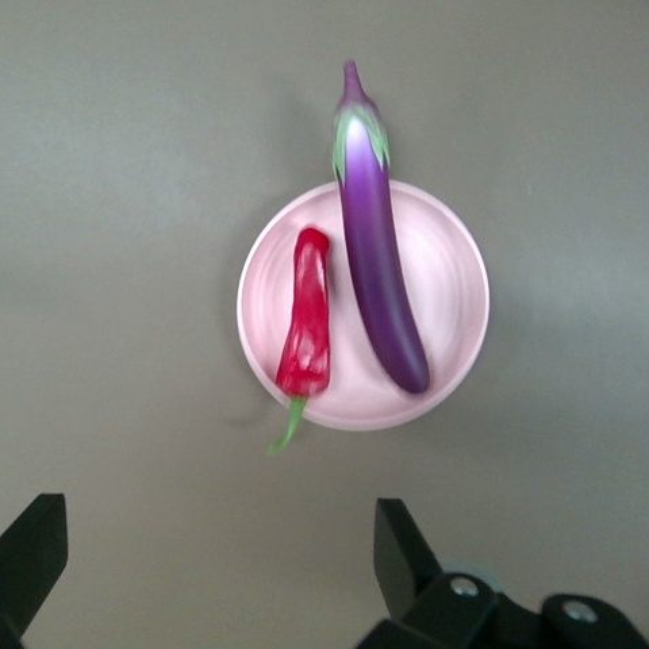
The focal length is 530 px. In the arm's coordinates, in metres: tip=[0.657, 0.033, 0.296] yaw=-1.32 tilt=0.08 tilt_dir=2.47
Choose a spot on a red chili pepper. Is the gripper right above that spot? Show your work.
Red chili pepper: pixel (306, 361)
Going straight down, the gripper lands at: (264, 360)
Error right in the image ~ 0.035 m
Error up in the image ~ 0.002 m
Image right, in the arm's axes = (cos(yaw), sin(yaw)) = (cos(-1.32), sin(-1.32)) = (0.248, -0.969)
Image up, in the arm's axes = (-sin(yaw), cos(yaw)) = (0.969, 0.248)
Move = error right * image right + error up * image up = 0.035 * (0.248, -0.969) + 0.002 * (0.969, 0.248) = (0.011, -0.033) m
New position = tip + move = (0.657, 0.033) + (0.011, -0.033) = (0.668, 0.000) m
Length of the move = sqrt(0.011**2 + (-0.033)**2) = 0.035 m
Lined up (within 0.02 m)? 0.035 >= 0.02, so no
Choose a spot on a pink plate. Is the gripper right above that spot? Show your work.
Pink plate: pixel (441, 257)
Going straight down, the gripper lands at: (264, 360)
Error right in the image ~ 0.142 m
Error up in the image ~ 0.082 m
Image right, in the arm's axes = (cos(yaw), sin(yaw)) = (cos(-1.32), sin(-1.32)) = (0.248, -0.969)
Image up, in the arm's axes = (-sin(yaw), cos(yaw)) = (0.969, 0.248)
Move = error right * image right + error up * image up = 0.142 * (0.248, -0.969) + 0.082 * (0.969, 0.248) = (0.115, -0.117) m
New position = tip + move = (0.657, 0.033) + (0.115, -0.117) = (0.772, -0.084) m
Length of the move = sqrt(0.115**2 + (-0.117)**2) = 0.164 m
Lined up (within 0.02 m)? 0.164 >= 0.02, so no
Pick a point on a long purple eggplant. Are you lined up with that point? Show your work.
Long purple eggplant: pixel (363, 156)
Going straight down, the gripper lands at: (264, 360)
Error right in the image ~ 0.072 m
Error up in the image ~ 0.151 m
Image right, in the arm's axes = (cos(yaw), sin(yaw)) = (cos(-1.32), sin(-1.32)) = (0.248, -0.969)
Image up, in the arm's axes = (-sin(yaw), cos(yaw)) = (0.969, 0.248)
Move = error right * image right + error up * image up = 0.072 * (0.248, -0.969) + 0.151 * (0.969, 0.248) = (0.164, -0.032) m
New position = tip + move = (0.657, 0.033) + (0.164, -0.032) = (0.821, 0.001) m
Length of the move = sqrt(0.164**2 + (-0.032)**2) = 0.167 m
Lined up (within 0.02 m)? 0.167 >= 0.02, so no
